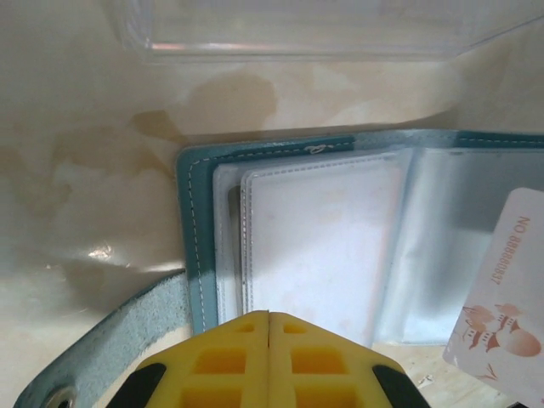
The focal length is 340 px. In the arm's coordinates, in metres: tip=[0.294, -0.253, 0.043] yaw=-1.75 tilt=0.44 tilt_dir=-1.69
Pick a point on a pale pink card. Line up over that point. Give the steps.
Pale pink card: pixel (501, 297)
Going straight down, the gripper lands at: (245, 290)
Gap right in the picture ≈ 0.073 m
Gap up in the picture ≈ -0.001 m
Picture right, in the arm's axes = (cos(yaw), sin(yaw)) = (cos(-1.75), sin(-1.75)) = (-0.178, -0.984)
Picture up, in the arm's axes = (-sin(yaw), cos(yaw)) = (0.984, -0.178)
Move = gap right × picture right + gap up × picture up = 0.073 × (-0.178, -0.984) + (-0.001) × (0.984, -0.178) = (-0.014, -0.072) m
Target = tip + move = (0.294, -0.253) + (-0.014, -0.072) = (0.280, -0.325) m
Distance to move = √((-0.014)² + (-0.072)²) = 0.073 m
Lined up before moving (within 0.02 m)? 0.073 ≥ 0.02, so no
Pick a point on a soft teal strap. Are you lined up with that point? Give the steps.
Soft teal strap: pixel (103, 348)
Going straight down, the gripper lands at: (245, 290)
Gap right in the picture ≈ -0.043 m
Gap up in the picture ≈ -0.001 m
Picture right, in the arm's axes = (cos(yaw), sin(yaw)) = (cos(-1.75), sin(-1.75)) = (-0.178, -0.984)
Picture up, in the arm's axes = (-sin(yaw), cos(yaw)) = (0.984, -0.178)
Move = gap right × picture right + gap up × picture up = -0.043 × (-0.178, -0.984) + (-0.001) × (0.984, -0.178) = (0.007, 0.042) m
Target = tip + move = (0.294, -0.253) + (0.007, 0.042) = (0.301, -0.211) m
Distance to move = √(0.007² + 0.042²) = 0.043 m
Lined up (within 0.02 m)? 0.043 ≥ 0.02, so no
